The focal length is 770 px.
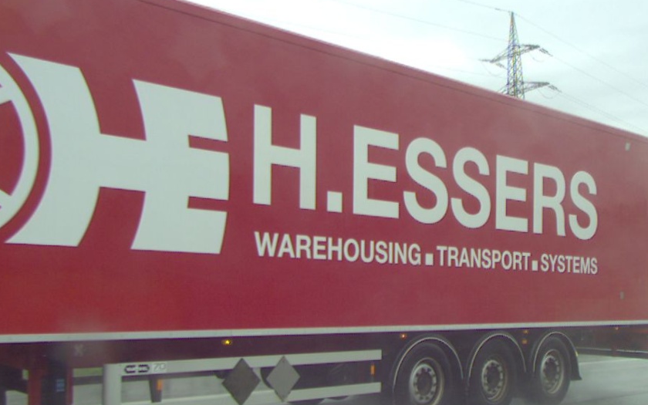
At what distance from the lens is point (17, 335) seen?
18.8 ft

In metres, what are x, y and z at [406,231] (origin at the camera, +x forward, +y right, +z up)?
(8.63, 0.93, -0.32)

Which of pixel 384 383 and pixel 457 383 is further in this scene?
pixel 457 383

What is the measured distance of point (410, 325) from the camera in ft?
27.9

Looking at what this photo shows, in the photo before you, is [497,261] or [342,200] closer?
[342,200]

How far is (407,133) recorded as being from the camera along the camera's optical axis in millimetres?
8737

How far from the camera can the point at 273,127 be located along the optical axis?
24.7 ft

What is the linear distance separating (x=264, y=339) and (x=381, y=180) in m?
2.26

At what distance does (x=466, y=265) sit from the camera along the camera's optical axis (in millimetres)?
9258

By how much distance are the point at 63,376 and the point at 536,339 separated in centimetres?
512

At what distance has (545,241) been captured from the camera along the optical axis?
34.0 feet

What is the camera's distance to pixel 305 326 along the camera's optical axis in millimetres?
7538

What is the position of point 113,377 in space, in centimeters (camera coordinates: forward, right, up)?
(885, -248, -198)

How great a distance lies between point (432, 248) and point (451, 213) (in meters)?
0.53

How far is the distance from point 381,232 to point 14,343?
4.02 metres

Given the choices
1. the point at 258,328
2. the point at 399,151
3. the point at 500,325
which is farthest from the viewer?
the point at 500,325

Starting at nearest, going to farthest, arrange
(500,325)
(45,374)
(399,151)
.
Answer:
(45,374) < (399,151) < (500,325)

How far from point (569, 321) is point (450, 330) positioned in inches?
96.8

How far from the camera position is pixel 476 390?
9274 mm

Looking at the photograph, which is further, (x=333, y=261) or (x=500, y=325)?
(x=500, y=325)

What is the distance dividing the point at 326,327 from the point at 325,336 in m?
1.82

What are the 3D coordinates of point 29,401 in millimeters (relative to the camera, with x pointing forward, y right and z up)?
(5869, -2316, -1498)

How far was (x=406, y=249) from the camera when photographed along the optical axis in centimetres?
858
